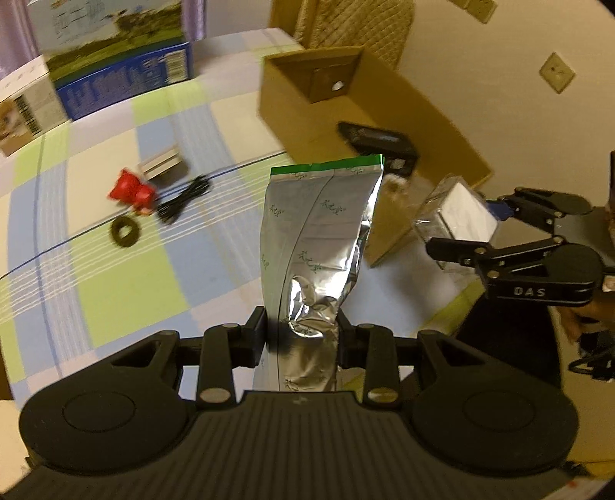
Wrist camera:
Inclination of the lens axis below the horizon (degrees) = 65
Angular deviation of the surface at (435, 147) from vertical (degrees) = 1
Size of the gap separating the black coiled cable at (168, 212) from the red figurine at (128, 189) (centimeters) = 0.9
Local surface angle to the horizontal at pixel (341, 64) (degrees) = 87
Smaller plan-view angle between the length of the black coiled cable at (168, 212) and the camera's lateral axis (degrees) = 52
